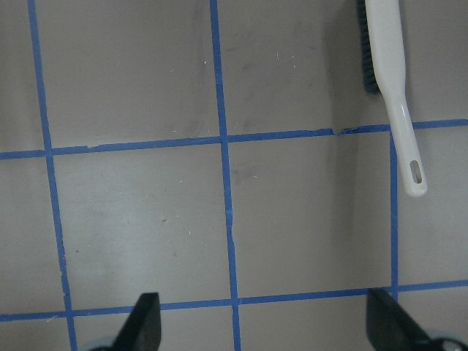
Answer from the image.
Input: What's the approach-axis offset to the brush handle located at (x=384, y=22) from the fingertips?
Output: approx. 10.8 inches
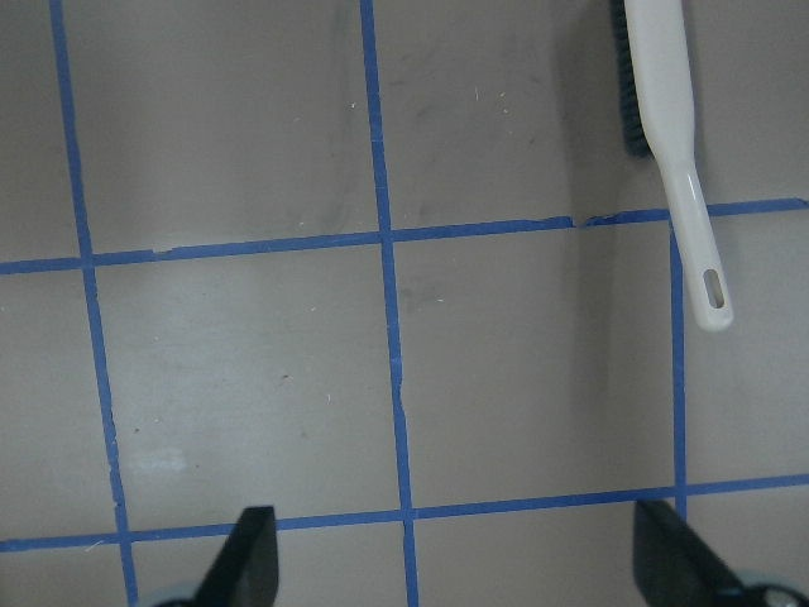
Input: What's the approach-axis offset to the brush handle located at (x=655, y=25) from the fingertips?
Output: approx. 11.0 inches
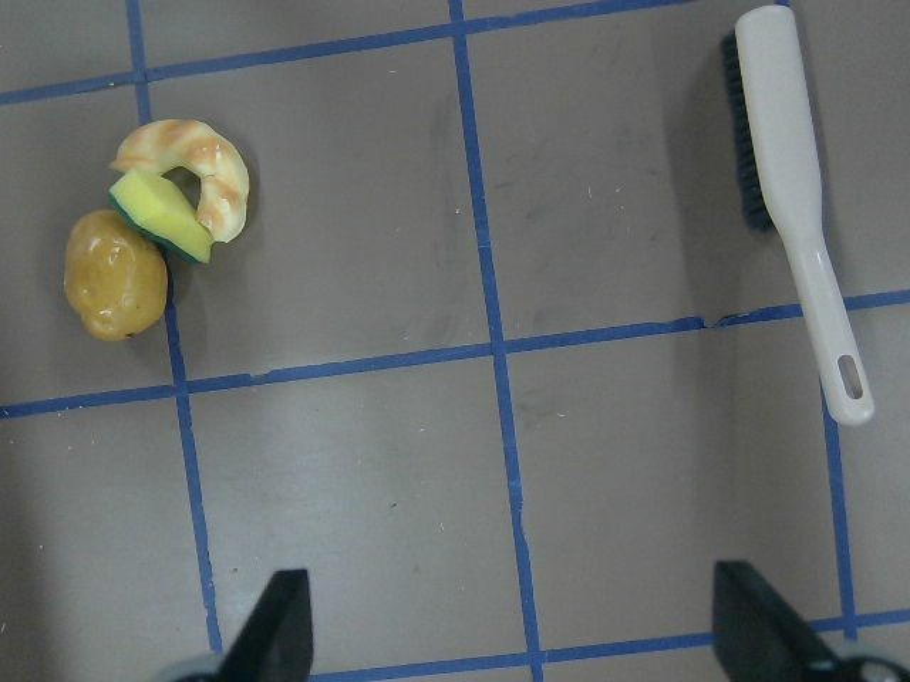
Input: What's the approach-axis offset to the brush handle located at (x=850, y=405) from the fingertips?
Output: approx. 9.6 inches
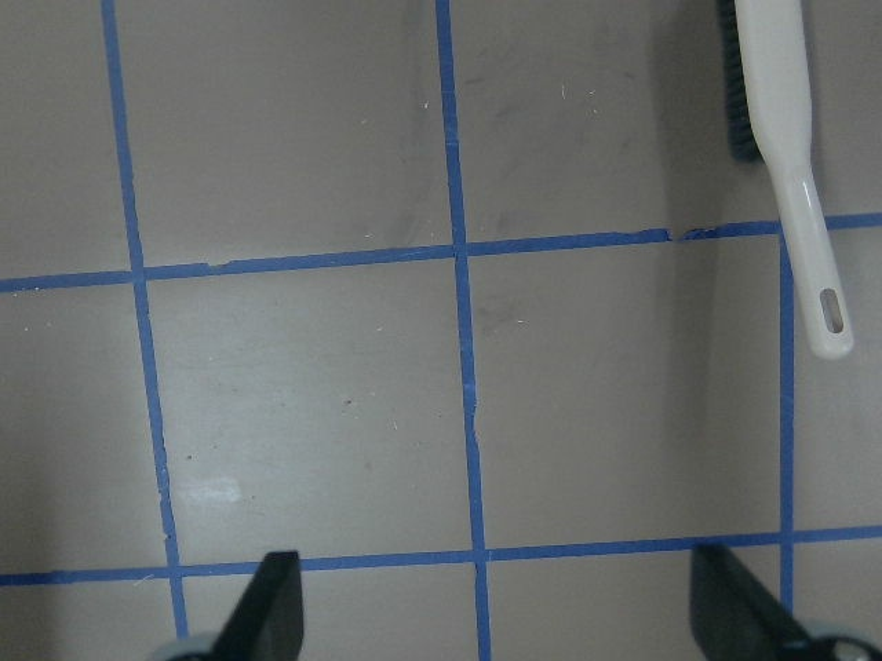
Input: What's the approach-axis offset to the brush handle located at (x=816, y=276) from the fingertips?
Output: approx. 9.4 inches
